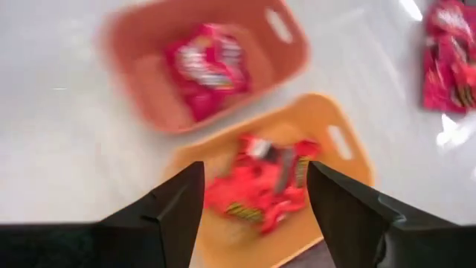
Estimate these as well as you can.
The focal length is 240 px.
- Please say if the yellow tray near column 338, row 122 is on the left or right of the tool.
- Confirmed: right.
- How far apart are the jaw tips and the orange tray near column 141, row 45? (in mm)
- Looks like 177 mm.
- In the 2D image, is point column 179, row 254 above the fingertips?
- No.
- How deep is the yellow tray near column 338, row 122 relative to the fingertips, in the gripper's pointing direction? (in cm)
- Looks like 10.7 cm.
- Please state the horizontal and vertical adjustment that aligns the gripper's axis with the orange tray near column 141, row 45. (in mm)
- It's 98 mm left and 54 mm up.
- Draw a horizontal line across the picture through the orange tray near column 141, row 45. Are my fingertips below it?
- Yes.
